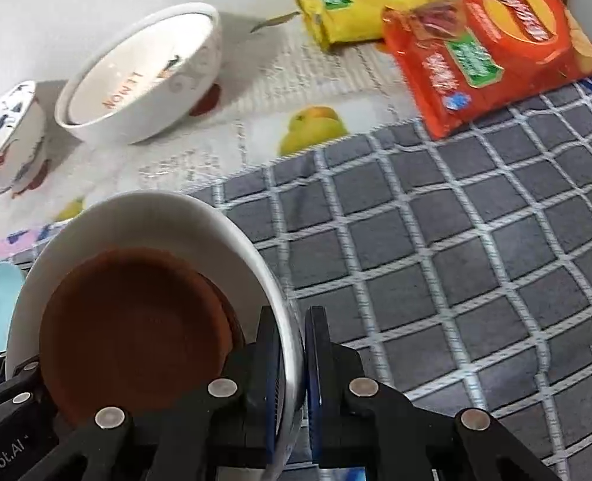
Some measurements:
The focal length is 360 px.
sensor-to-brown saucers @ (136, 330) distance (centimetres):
11.9
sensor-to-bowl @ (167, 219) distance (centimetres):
12.6
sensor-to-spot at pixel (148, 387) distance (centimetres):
11.3
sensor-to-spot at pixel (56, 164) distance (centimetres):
37.1
